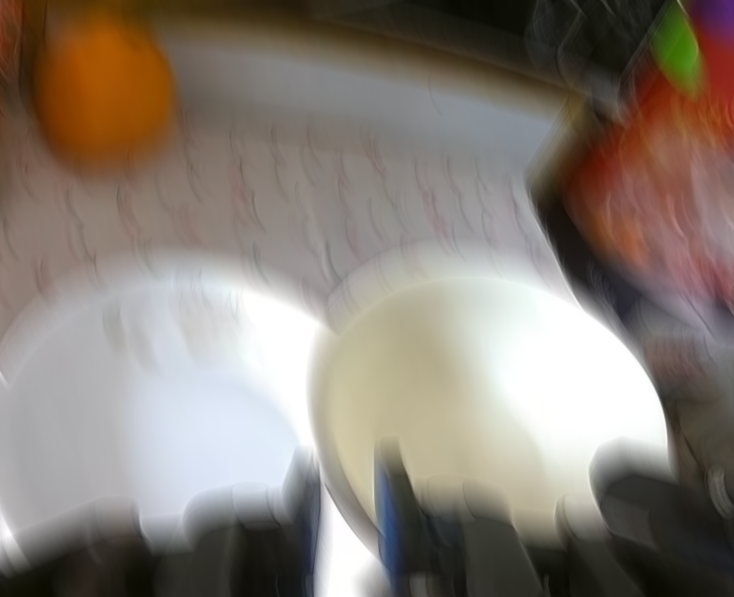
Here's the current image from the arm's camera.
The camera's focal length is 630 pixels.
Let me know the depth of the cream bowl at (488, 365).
Looks like 20.3 cm.
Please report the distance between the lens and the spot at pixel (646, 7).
41.7 cm, roughly.
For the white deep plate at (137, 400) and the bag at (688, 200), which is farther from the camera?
That's the bag.
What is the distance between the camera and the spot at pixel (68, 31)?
Roughly 38.4 cm from the viewpoint.
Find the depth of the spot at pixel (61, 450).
Roughly 22.0 cm.
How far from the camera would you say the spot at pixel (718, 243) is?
It's about 60.4 cm away.
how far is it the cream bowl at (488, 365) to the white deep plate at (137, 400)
Straight line: 15.0 cm.
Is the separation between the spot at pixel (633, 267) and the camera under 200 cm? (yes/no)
Yes
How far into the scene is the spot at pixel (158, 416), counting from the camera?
Roughly 25.4 cm from the viewpoint.
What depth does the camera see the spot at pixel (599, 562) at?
Close to 7.9 cm.
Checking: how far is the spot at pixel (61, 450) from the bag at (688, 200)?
66.0 cm or so.
